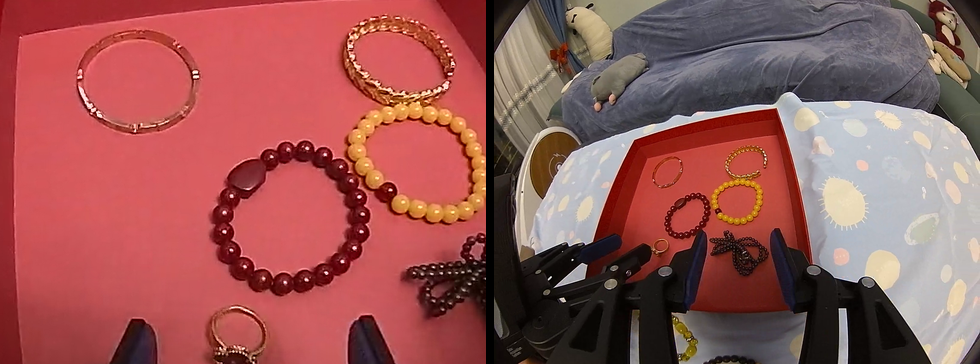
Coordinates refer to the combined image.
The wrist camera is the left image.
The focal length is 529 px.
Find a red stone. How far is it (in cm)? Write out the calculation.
Pixel: (238, 340)
Edges: (210, 346), (268, 332)
Size in the image = √((268 − 210)² + (346 − 332)²) = 60 px
Real size ≈ 2.1 cm
Distance = focal length × real size ÷ size in the image = 529 × 2.1 ÷ 60 = 18.5 cm
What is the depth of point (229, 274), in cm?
18.8
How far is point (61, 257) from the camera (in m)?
0.184
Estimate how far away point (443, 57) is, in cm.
25.5
